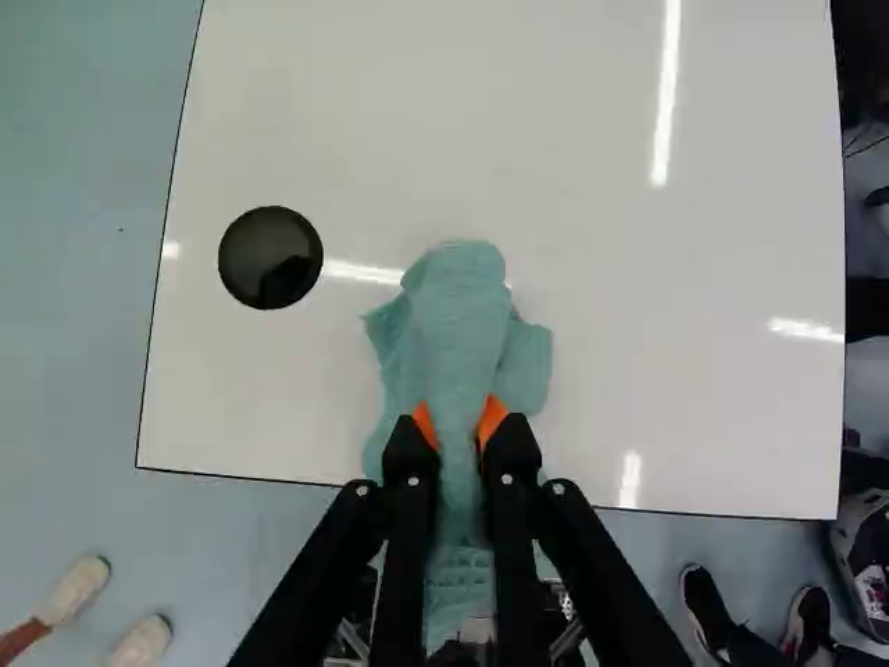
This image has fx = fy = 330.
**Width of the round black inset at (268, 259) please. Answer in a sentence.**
The width of the round black inset at (268, 259) is 9.0 centimetres.

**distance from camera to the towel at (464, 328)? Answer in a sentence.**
In this image, the depth of the towel at (464, 328) is roughly 15.0 centimetres.

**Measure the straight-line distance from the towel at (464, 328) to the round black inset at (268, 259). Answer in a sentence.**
As the crow flies, the towel at (464, 328) to the round black inset at (268, 259) is 21.8 centimetres.

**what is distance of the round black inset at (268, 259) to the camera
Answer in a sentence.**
Looking through the camera, the round black inset at (268, 259) is about 28.0 centimetres away.

